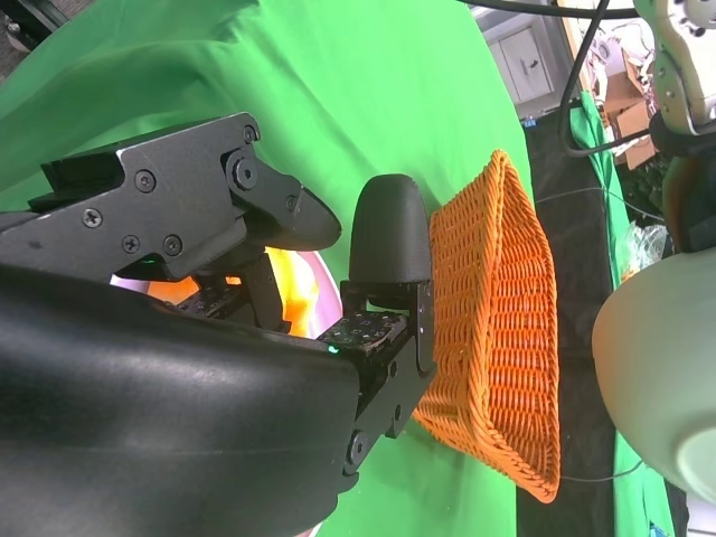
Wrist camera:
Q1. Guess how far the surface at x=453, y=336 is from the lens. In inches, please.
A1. The surface at x=453, y=336 sits about 12.5 in away.

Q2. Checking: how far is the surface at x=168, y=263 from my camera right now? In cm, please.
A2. I'd estimate 9.5 cm.

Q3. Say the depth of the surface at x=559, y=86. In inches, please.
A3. I'd estimate 78.9 in.

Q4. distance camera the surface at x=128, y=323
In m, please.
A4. About 0.067 m.

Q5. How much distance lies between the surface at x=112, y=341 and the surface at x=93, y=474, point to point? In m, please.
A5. About 0.018 m.

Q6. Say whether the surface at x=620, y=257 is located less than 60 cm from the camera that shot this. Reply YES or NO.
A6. NO

